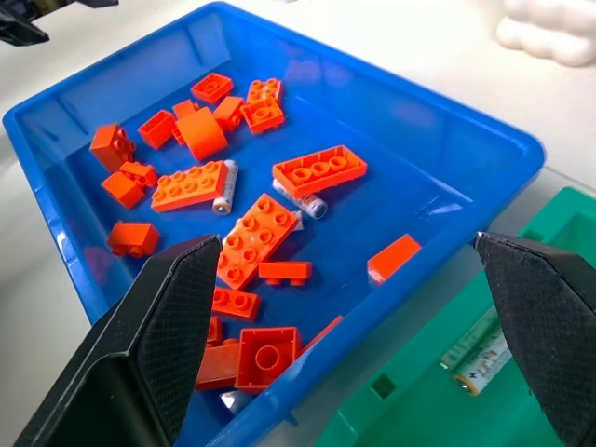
distant one of the point at 348,327, the point at 112,137 - The point at 112,137.
distant one of the point at 562,281, the point at 467,123 - The point at 467,123.
distant one of the point at 380,314, the point at 353,199 - The point at 353,199.
the point at 44,132 distance to camera - 0.330 m.
